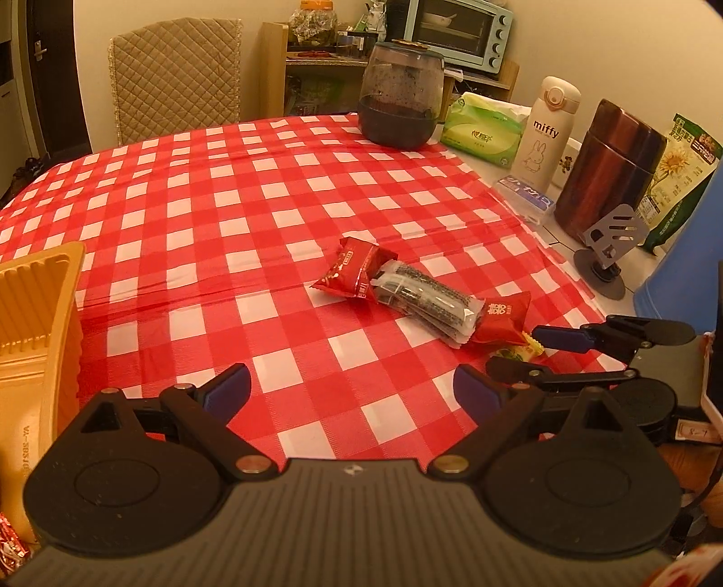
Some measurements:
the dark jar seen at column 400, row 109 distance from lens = 0.433 meters
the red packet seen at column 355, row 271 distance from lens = 0.252 meters
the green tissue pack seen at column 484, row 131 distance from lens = 0.496 meters
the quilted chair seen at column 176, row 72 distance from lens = 0.785 meters
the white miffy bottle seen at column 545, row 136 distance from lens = 0.384 meters
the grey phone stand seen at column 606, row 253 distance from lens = 0.300 meters
